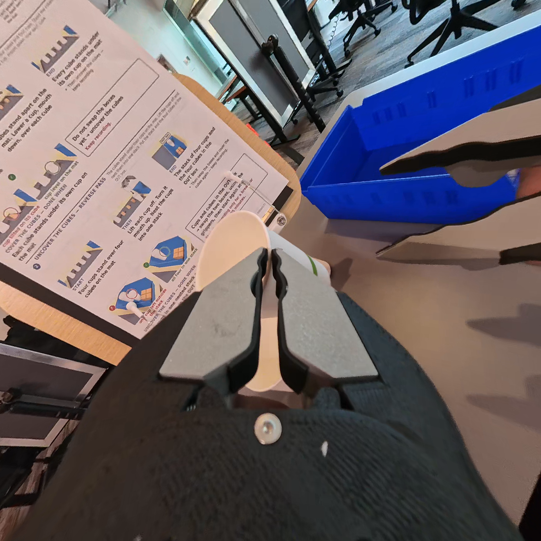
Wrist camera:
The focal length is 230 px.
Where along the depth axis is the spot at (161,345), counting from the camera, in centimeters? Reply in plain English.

The depth of the spot at (161,345) is 7.2 centimetres.

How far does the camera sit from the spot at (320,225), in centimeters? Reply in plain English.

Measured from the camera, the spot at (320,225) is 47.9 centimetres away.

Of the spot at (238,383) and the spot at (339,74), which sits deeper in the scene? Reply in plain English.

Out of the spot at (238,383) and the spot at (339,74), the one further from the camera is the spot at (339,74).

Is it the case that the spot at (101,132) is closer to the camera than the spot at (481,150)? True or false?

false

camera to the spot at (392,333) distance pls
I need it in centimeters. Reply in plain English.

In camera coordinates, the spot at (392,333) has a depth of 28.7 centimetres.

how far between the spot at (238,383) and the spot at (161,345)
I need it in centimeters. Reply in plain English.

The estimated distance from the spot at (161,345) to the spot at (238,383) is 2.7 centimetres.

